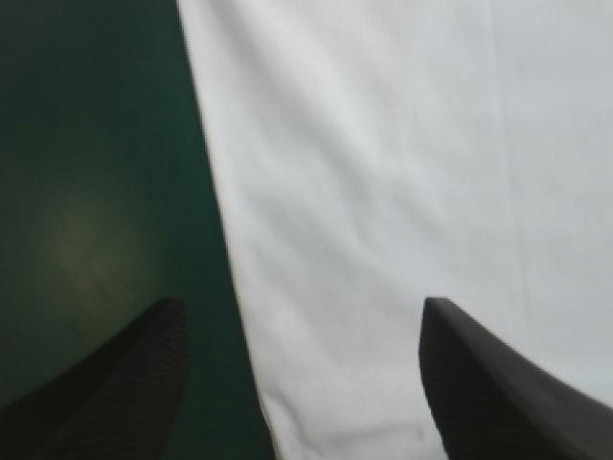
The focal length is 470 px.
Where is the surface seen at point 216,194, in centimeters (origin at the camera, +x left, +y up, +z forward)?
(3.8, 0.5, 21.0)

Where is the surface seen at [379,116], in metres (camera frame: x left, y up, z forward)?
(-0.035, 0.041, 0.214)

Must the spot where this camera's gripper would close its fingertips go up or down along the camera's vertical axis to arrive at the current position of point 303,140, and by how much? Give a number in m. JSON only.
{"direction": "up", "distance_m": 0.061}

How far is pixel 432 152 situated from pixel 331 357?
0.10m

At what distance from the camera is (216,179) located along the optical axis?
208 millimetres

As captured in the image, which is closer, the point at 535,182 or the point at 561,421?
the point at 561,421

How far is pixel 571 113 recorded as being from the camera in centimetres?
21.7

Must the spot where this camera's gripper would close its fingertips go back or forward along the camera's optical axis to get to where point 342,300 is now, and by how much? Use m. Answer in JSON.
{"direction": "forward", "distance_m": 0.094}

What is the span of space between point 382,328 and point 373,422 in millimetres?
44

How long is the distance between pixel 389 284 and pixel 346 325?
0.03 metres

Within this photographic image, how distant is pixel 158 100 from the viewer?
209 mm

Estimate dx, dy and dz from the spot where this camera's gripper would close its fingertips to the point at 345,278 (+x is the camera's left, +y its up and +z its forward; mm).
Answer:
(-18, -1, 93)

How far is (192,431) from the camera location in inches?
8.73

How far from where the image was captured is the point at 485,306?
0.729 ft

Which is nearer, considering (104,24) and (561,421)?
(561,421)

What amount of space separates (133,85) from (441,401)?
0.575 feet

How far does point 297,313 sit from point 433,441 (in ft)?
0.29

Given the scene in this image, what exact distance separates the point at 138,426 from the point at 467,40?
0.20 meters

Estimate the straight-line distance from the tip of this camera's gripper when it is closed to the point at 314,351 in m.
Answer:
0.10

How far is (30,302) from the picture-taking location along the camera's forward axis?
0.694 feet

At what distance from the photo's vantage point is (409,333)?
0.22m

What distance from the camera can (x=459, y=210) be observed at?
219 mm

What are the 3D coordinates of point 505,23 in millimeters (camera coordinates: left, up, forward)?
(-90, 82, 214)

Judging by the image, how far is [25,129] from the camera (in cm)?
20.8

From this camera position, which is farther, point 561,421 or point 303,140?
point 303,140
